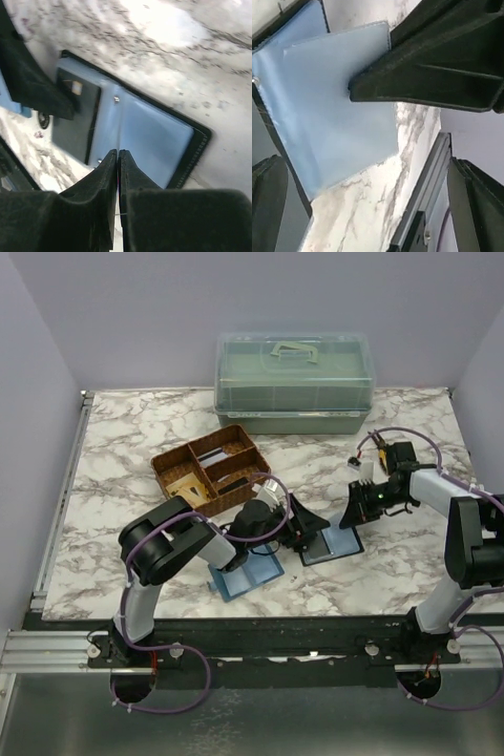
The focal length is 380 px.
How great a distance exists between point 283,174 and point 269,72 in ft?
0.17

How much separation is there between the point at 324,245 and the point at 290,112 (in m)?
0.11

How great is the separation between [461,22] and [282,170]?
0.10 meters

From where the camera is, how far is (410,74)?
0.19 meters

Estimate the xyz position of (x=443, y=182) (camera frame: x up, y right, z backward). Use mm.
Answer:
(-97, 112, -641)

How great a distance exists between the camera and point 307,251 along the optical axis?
0.23 meters

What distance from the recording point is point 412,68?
0.614ft

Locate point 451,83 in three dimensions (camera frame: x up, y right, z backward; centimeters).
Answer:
(2.3, 4.1, -20.5)

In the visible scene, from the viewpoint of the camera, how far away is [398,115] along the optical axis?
1.303 feet

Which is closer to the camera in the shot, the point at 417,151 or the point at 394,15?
the point at 394,15

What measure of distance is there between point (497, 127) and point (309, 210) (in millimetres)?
497

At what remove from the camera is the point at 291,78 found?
180 mm

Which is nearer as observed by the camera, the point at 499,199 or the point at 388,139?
the point at 499,199

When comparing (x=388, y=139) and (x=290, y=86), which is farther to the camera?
(x=388, y=139)

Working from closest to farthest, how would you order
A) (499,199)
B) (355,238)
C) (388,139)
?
(499,199)
(388,139)
(355,238)

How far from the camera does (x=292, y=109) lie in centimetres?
18.5

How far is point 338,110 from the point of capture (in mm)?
197

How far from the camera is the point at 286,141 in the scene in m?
0.18

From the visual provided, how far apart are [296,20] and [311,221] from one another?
10.6 cm

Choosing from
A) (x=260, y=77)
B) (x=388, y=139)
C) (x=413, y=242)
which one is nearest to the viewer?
(x=260, y=77)

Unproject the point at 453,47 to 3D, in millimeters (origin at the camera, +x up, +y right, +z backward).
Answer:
(39, 38, -185)

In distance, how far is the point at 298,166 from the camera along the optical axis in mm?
190

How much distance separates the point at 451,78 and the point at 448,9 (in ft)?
0.13
